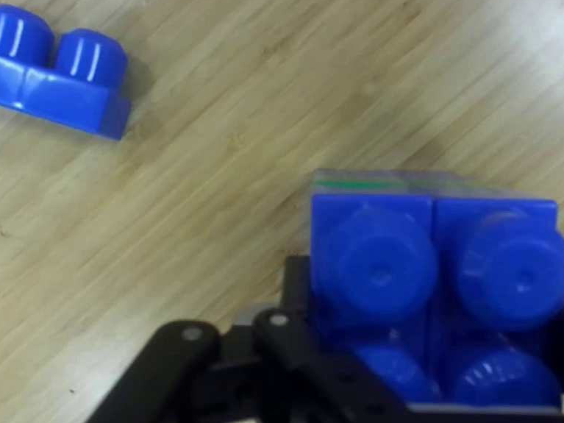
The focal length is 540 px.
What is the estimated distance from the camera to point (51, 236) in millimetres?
257

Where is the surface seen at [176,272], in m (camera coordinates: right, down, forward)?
(-0.049, 0.029, 0.258)

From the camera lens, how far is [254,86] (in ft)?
0.80

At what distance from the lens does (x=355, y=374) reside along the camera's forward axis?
0.10 m

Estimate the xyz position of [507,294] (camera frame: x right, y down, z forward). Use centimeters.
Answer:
(5.1, 1.9, 11.8)

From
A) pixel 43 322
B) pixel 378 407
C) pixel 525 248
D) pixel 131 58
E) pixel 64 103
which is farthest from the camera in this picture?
pixel 43 322

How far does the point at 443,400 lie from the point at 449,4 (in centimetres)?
17.7

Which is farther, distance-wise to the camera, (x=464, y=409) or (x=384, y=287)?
(x=384, y=287)

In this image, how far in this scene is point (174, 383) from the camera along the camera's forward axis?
0.10 meters

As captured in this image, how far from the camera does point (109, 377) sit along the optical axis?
0.27 meters

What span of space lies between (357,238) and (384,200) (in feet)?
0.06

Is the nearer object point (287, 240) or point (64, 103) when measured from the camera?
point (64, 103)

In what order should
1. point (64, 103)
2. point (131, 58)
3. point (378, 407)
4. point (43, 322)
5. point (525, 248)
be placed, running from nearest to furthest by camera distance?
point (378, 407), point (525, 248), point (64, 103), point (131, 58), point (43, 322)

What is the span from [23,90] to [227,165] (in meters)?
0.09

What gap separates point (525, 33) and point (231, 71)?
0.13m

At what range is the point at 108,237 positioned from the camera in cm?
25.6

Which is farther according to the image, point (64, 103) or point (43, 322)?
point (43, 322)

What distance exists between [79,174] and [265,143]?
3.35 inches

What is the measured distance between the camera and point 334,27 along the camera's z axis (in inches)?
9.37

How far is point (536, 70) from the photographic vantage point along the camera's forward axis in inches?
9.32

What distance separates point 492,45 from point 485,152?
0.155 feet

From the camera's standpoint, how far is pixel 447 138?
243 mm

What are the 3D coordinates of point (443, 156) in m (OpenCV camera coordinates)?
(0.074, -0.025, 0.244)
